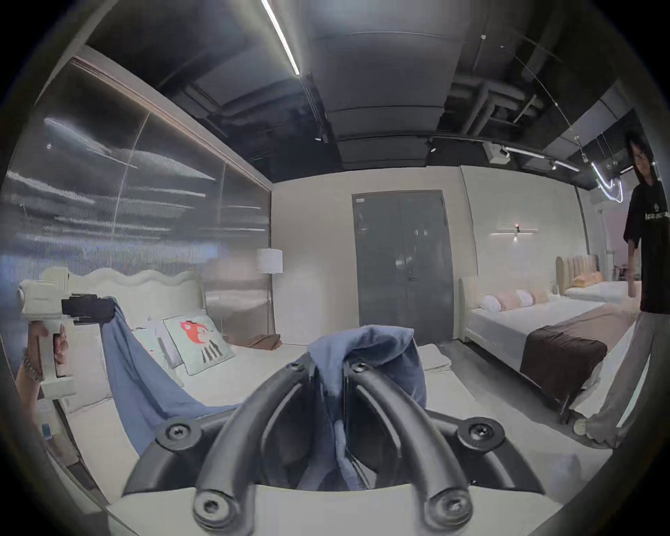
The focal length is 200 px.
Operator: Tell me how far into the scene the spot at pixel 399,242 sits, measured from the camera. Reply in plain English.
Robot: In camera coordinates, the spot at pixel 399,242 has a depth of 2.79 m.
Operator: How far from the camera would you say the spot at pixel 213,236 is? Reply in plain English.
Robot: Seen from the camera, the spot at pixel 213,236 lies at a depth of 1.88 m.
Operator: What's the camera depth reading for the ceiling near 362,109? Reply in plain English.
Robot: The range from the camera to the ceiling near 362,109 is 1.64 m.
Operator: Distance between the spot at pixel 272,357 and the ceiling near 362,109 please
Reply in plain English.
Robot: The segment joining the spot at pixel 272,357 and the ceiling near 362,109 has a length of 2.46 m.
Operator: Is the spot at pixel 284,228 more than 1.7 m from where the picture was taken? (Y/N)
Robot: Y
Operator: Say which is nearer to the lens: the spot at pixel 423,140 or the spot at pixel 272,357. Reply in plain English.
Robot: In the comparison between the spot at pixel 423,140 and the spot at pixel 272,357, the closer to the camera is the spot at pixel 272,357.
